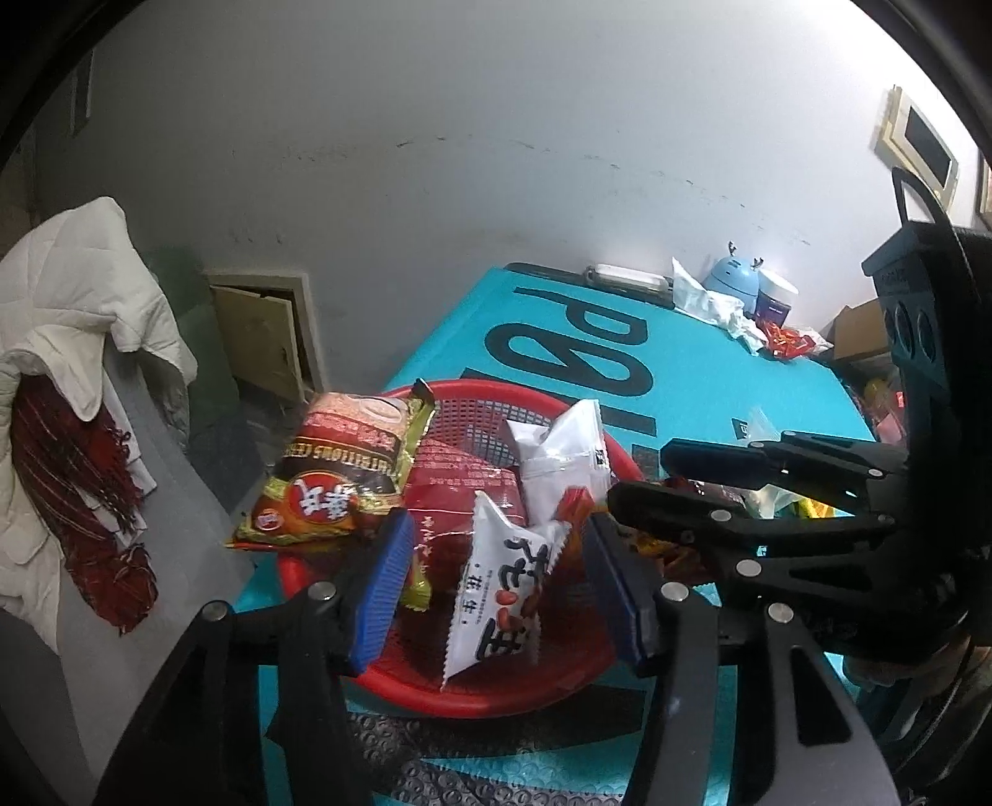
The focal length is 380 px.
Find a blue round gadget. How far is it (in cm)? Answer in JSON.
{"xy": [734, 283], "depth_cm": 45.2}
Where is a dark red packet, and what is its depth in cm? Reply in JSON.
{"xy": [459, 496], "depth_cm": 17.4}
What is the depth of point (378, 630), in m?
0.076
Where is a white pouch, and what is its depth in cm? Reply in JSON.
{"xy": [564, 459], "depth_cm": 19.4}
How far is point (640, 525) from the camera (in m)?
0.128
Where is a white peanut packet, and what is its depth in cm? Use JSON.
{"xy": [496, 595], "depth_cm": 12.1}
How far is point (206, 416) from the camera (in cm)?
77.2
